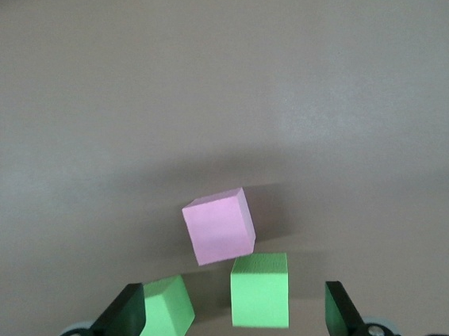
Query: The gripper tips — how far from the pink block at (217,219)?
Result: about 6.2 inches
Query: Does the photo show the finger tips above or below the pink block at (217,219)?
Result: below
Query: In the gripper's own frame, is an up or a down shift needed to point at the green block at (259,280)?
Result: down
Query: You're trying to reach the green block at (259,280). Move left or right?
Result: right
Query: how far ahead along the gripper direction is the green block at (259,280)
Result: about 5.9 inches
